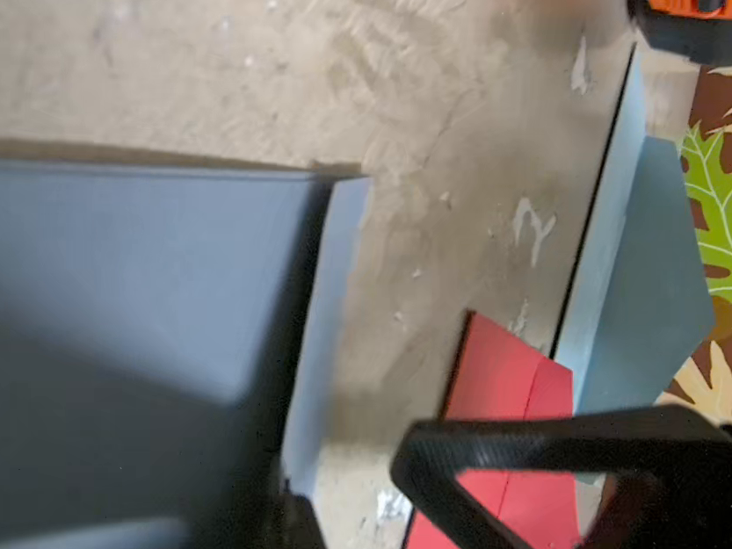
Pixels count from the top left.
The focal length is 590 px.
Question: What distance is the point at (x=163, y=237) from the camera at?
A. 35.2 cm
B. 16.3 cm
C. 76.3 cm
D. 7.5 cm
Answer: D

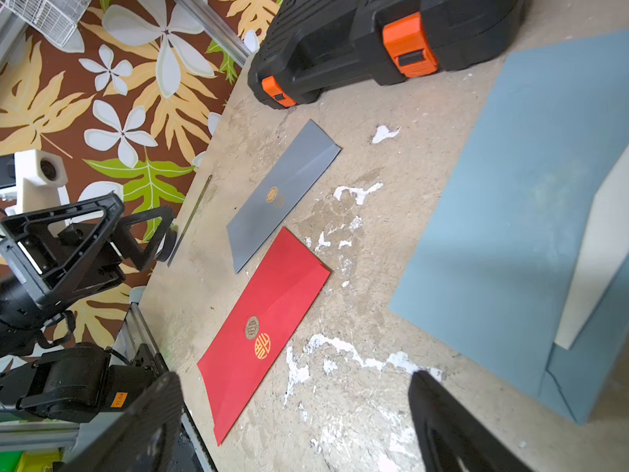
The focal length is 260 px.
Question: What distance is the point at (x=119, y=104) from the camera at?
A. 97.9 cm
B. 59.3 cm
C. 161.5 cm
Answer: B

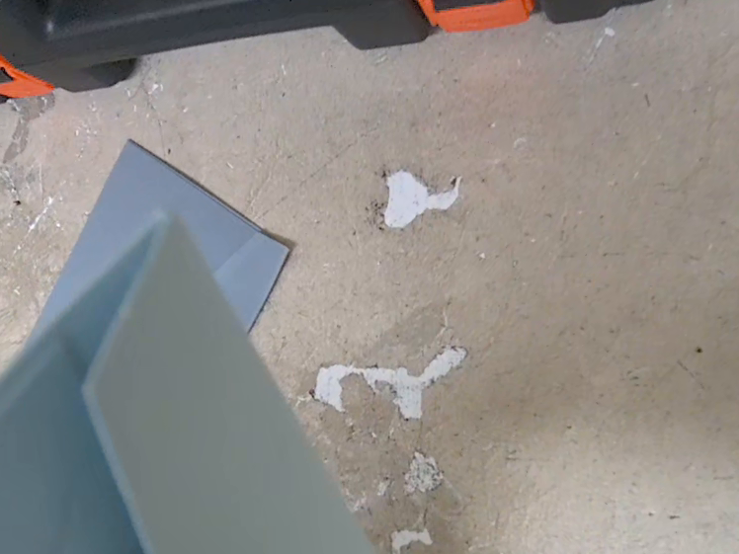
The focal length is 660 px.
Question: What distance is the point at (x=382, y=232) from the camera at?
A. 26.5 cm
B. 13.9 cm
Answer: A

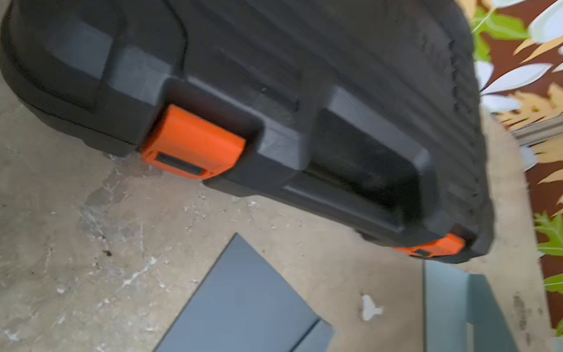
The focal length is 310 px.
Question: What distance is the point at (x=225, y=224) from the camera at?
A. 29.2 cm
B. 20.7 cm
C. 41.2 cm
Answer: B

